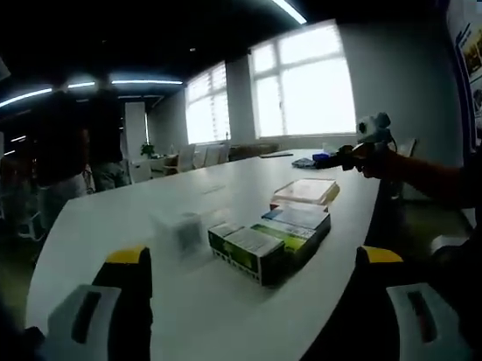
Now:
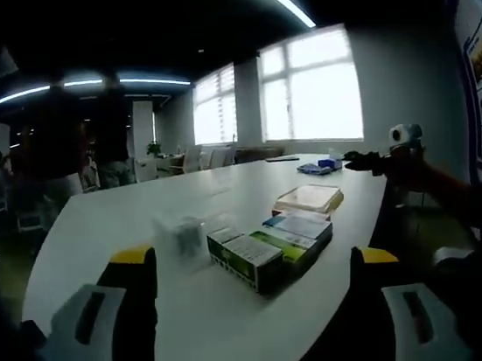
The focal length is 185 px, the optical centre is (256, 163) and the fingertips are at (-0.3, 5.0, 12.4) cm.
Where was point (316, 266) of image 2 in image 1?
[317, 255]
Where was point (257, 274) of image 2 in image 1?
[260, 265]
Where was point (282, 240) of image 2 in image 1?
[281, 232]
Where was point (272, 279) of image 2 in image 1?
[275, 269]
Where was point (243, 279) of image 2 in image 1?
[246, 271]
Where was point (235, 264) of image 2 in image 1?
[237, 257]
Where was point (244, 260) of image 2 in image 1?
[247, 251]
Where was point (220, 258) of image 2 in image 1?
[221, 251]
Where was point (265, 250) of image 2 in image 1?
[266, 241]
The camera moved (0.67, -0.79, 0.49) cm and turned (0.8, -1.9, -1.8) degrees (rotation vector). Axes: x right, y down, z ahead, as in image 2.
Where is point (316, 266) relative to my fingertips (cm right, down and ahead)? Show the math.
Same point in image 1: (317, 255)
Lens distortion: too large to triangulate
Depth ≈ 25.7 cm
Right of the camera ≈ 9.7 cm
Down from the camera ≈ 16.7 cm
Offset = (right, down, depth) - fingertips = (9.7, 16.7, 25.7) - (-0.3, 5.0, 12.4) = (10.0, 11.7, 13.3) cm
If I closed now, would that point be between the fingertips? no
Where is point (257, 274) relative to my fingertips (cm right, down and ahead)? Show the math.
Same point in image 1: (260, 265)
Lens distortion: too large to triangulate
Depth ≈ 20.4 cm
Right of the camera ≈ 0.1 cm
Down from the camera ≈ 14.1 cm
Offset = (right, down, depth) - fingertips = (0.1, 14.1, 20.4) - (-0.3, 5.0, 12.4) = (0.4, 9.1, 8.0) cm
If I closed now, would that point be between the fingertips? no
